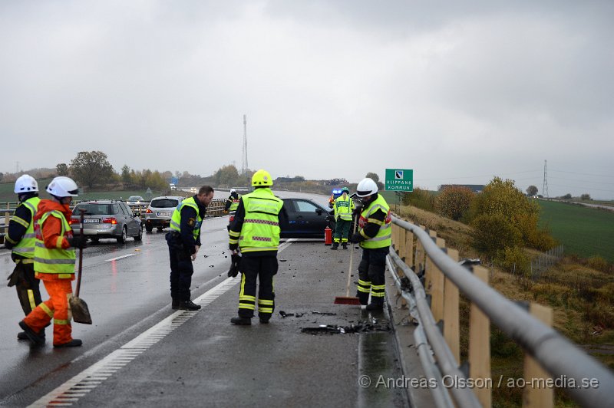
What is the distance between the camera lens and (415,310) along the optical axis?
23.0ft

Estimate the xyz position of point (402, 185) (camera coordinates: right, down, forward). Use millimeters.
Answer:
(5579, -1053, 43531)

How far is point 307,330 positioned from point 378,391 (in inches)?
113

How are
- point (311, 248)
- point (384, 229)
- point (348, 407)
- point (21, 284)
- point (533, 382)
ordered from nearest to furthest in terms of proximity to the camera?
point (533, 382), point (348, 407), point (21, 284), point (384, 229), point (311, 248)

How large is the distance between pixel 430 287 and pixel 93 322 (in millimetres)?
4625

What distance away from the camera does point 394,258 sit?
1082 centimetres

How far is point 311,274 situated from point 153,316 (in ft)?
18.6

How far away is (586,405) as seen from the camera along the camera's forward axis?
1774 millimetres

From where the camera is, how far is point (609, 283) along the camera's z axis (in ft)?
245

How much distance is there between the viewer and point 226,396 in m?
5.84

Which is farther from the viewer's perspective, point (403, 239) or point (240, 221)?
point (403, 239)

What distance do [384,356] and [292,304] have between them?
3867 millimetres

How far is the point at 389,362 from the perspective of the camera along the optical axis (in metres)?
7.03

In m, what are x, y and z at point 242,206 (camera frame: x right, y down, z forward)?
(-0.82, 0.03, 9.52)

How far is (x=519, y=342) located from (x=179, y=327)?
7.11 metres

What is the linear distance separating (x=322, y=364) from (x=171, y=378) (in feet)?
4.70

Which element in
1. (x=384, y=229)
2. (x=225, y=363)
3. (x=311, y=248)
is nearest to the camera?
(x=225, y=363)

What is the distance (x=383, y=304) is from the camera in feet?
35.3

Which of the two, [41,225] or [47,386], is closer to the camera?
[47,386]

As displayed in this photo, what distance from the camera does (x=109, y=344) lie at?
809 centimetres

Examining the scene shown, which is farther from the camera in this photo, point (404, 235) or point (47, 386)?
point (404, 235)

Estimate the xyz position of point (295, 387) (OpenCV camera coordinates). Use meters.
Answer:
(-0.09, 1.52, 6.15)

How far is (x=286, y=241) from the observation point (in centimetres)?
2733
